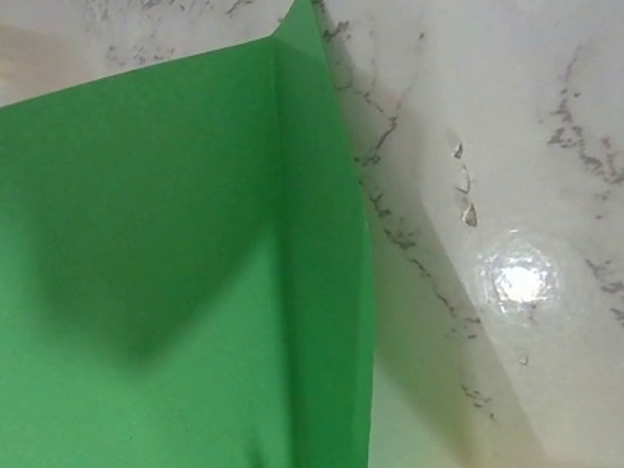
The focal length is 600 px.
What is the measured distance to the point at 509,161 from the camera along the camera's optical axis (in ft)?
0.27

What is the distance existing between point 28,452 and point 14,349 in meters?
0.02

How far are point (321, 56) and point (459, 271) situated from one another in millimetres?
48

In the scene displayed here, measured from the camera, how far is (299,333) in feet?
0.38

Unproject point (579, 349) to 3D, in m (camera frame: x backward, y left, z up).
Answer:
(-0.075, -0.035, -0.015)

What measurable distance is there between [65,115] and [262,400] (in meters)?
0.06

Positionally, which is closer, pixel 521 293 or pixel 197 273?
pixel 521 293

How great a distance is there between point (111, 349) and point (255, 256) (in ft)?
0.10

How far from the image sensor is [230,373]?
113 millimetres

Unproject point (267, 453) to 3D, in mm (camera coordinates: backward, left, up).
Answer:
(-116, 9, -43)

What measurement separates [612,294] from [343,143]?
53 millimetres

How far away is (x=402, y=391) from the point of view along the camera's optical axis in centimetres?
9.9

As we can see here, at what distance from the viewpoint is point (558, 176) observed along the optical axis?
7.8 cm

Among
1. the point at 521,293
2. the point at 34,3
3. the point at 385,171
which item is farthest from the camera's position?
the point at 34,3

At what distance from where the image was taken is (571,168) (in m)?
0.08

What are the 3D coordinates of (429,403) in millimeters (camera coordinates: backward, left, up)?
(-95, -19, -28)

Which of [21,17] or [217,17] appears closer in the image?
[217,17]

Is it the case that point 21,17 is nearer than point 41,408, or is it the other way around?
point 41,408

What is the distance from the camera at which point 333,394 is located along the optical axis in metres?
0.11

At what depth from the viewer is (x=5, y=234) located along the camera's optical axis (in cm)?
9.0

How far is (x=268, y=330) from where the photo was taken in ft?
0.38

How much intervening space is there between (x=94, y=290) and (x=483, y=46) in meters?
0.07

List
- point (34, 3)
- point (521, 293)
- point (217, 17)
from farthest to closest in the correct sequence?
point (34, 3)
point (217, 17)
point (521, 293)
